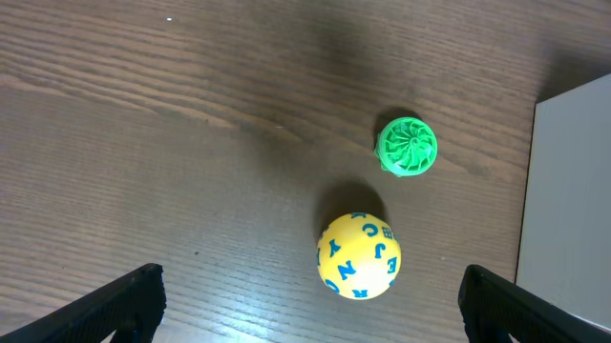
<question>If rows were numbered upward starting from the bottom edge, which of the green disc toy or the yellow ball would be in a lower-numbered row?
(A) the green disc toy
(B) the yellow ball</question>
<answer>(B)</answer>
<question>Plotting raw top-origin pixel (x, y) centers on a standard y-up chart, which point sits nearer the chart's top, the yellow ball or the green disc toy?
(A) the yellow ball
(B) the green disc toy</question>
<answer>(A)</answer>
